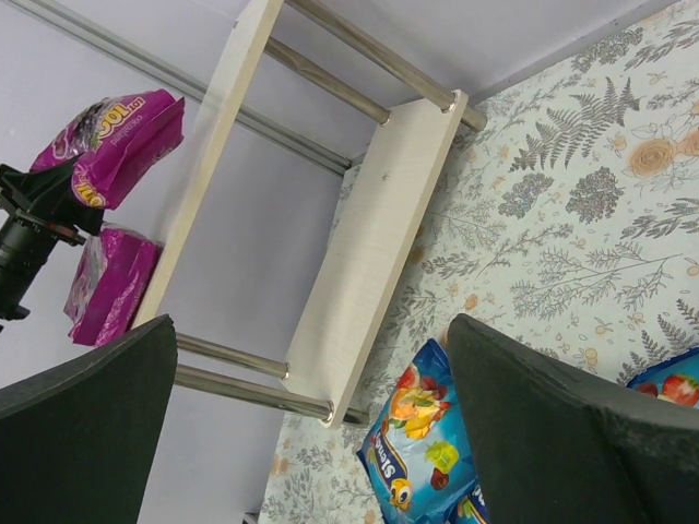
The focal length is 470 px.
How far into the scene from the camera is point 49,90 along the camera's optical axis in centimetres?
74.5

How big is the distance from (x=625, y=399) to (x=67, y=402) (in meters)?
0.098

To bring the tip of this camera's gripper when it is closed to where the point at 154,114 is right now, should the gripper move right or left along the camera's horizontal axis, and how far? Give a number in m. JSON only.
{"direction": "left", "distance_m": 0.190}

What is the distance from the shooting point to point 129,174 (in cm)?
47.6

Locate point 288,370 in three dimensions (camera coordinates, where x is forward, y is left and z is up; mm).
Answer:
(770, 101, -179)

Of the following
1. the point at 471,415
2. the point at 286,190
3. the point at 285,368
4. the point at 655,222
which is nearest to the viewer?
the point at 471,415

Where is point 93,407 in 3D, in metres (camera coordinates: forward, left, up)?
(0.090, 0.051, -0.029)

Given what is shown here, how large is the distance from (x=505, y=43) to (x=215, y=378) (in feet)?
1.901

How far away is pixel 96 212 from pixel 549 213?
1.685 ft

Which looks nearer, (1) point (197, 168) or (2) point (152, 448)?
(2) point (152, 448)

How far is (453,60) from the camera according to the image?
701 mm

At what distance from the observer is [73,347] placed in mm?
719

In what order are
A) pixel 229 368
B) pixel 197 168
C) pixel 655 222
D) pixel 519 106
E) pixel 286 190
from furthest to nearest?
1. pixel 286 190
2. pixel 229 368
3. pixel 519 106
4. pixel 197 168
5. pixel 655 222

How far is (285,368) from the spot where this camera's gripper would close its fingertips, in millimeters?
654

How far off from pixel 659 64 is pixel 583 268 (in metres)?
0.224

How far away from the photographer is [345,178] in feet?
3.368

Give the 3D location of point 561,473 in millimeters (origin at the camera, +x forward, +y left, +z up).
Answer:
(84, -37, -37)

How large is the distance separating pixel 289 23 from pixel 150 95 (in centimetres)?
29.1

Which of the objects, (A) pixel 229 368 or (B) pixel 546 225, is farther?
(A) pixel 229 368

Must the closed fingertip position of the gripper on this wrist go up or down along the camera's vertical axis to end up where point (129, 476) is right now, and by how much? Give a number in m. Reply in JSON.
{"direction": "down", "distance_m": 0.031}

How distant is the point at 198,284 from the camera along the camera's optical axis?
33.59 inches

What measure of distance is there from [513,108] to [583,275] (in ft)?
0.924

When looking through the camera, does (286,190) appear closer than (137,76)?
No

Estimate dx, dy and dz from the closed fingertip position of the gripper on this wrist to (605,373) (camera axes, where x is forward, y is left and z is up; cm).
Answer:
(28.9, -24.1, -8.0)

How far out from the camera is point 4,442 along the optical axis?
6.4 centimetres

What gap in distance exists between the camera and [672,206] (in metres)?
0.444

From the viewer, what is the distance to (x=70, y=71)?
766 mm
